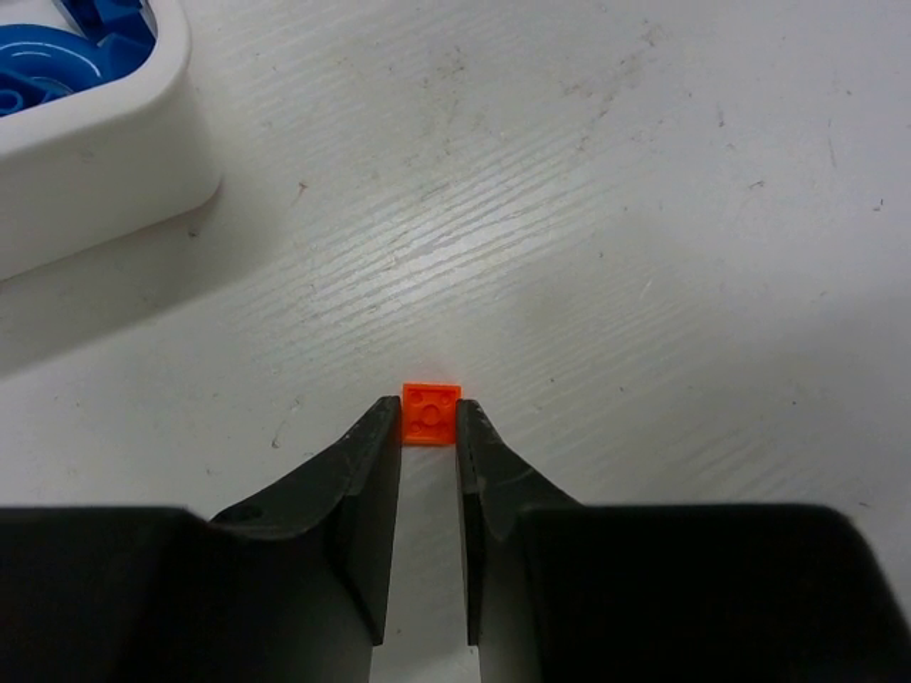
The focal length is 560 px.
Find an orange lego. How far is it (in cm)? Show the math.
Pixel: (429, 404)
Endpoints: (432, 384), (432, 444)
Apparent size = 444 - 384 = 60 px
True size ≈ 1.6 cm
Depth = focal length × true size / apparent size = 560 × 1.6 / 60 = 14.9 cm
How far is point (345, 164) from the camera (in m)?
0.163
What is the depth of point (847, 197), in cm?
18.0
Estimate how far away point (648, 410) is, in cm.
16.4
